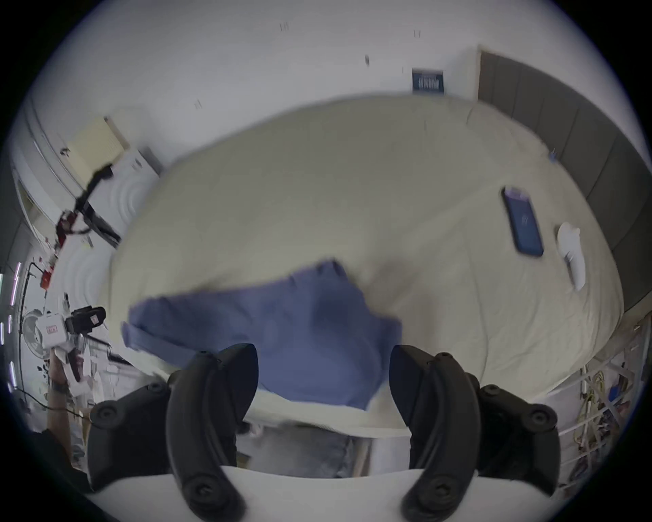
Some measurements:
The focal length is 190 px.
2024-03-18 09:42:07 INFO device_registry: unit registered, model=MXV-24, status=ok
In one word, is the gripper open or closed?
Open
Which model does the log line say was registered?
MXV-24
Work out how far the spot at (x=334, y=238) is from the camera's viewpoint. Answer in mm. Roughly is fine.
318
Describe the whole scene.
A black two-fingered gripper reaches over a bed covered with a pale sheet, where a piece of blue fabric lies near the front. A dark phone and a white object rest on the right side of the bed, near a grey panelled headboard. The walls are white, and there is assorted clutter on the left and cables at the lower right.
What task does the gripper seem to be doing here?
Handling or folding fabric
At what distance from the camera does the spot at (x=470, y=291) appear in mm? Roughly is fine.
222
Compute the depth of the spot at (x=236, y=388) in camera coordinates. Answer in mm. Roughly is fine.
74
